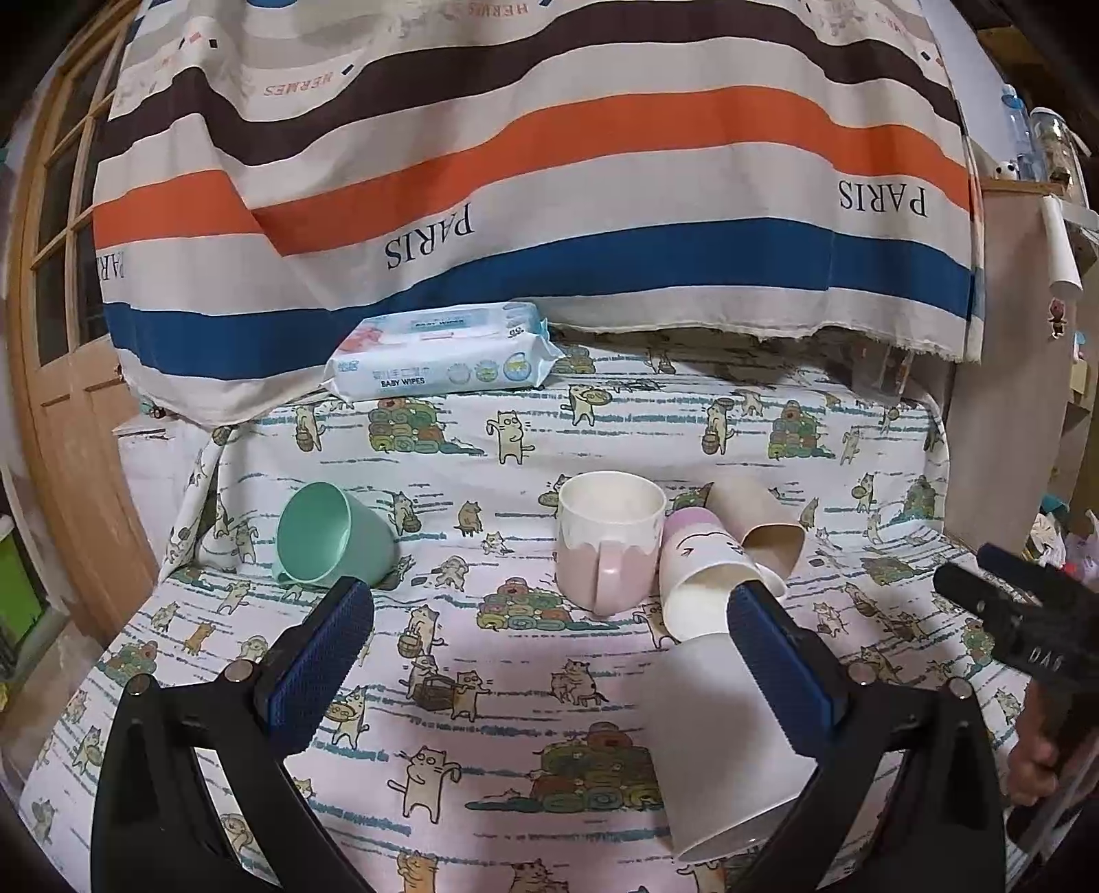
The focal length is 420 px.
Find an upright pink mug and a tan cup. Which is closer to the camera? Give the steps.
Upright pink mug: at (608, 540), depth ≈ 28.7 cm
Tan cup: at (756, 523), depth ≈ 32.2 cm
Depths: 28.7 < 32.2
Answer: upright pink mug
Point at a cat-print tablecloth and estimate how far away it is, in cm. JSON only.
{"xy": [481, 722], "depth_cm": 22.6}
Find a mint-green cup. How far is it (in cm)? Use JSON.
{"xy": [330, 536], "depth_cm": 35.6}
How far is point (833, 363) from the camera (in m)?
0.49
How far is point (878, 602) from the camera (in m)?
0.30
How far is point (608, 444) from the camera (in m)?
0.38
